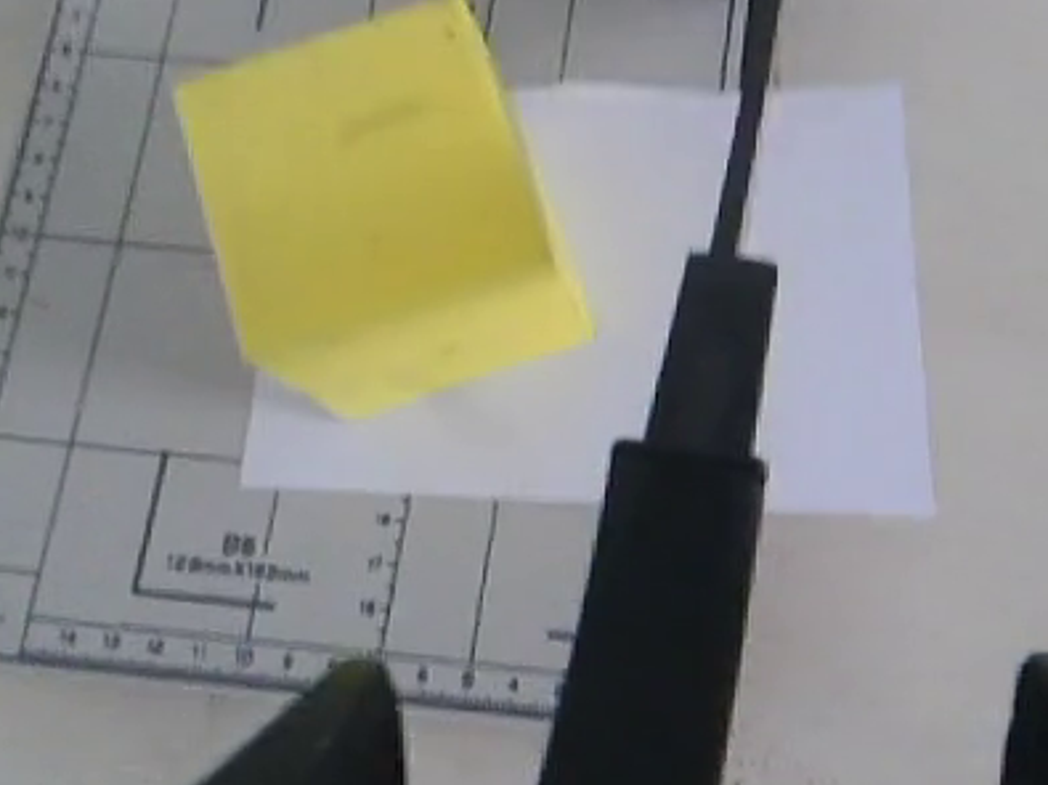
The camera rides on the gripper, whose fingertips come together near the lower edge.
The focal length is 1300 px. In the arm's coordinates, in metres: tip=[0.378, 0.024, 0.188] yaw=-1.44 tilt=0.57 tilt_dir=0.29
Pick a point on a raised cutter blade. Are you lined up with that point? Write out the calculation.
Raised cutter blade: pixel (664, 566)
Where the gripper would land: (772, 708)
Gap right in the picture ≈ -0.006 m
Gap up in the picture ≈ 0.018 m
Picture right, in the arm's axes = (cos(yaw), sin(yaw)) = (cos(-1.44), sin(-1.44)) = (0.130, -0.991)
Picture up, in the arm's axes = (-sin(yaw), cos(yaw)) = (0.991, 0.130)
Move = gap right * picture right + gap up * picture up = -0.006 * (0.130, -0.991) + 0.018 * (0.991, 0.130) = (0.017, 0.008) m
New position = tip + move = (0.378, 0.024) + (0.017, 0.008) = (0.395, 0.032) m
Distance to move = sqrt(0.017^2 + 0.008^2) = 0.019 m
Lined up (within 0.02 m)? 0.019 < 0.02, so yes
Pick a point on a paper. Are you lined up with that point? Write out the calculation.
Paper: pixel (834, 327)
Where the gripper would land: (772, 708)
Gap right in the picture ≈ 0.016 m
Gap up in the picture ≈ 0.096 m
Picture right, in the arm's axes = (cos(yaw), sin(yaw)) = (cos(-1.44), sin(-1.44)) = (0.130, -0.991)
Picture up, in the arm's axes = (-sin(yaw), cos(yaw)) = (0.991, 0.130)
Move = gap right * picture right + gap up * picture up = 0.016 * (0.130, -0.991) + 0.096 * (0.991, 0.130) = (0.097, -0.003) m
New position = tip + move = (0.378, 0.024) + (0.097, -0.003) = (0.475, 0.021) m
Distance to move = sqrt(0.097^2 + (-0.003)^2) = 0.097 m
Lined up (within 0.02 m)? 0.097 >= 0.02, so no
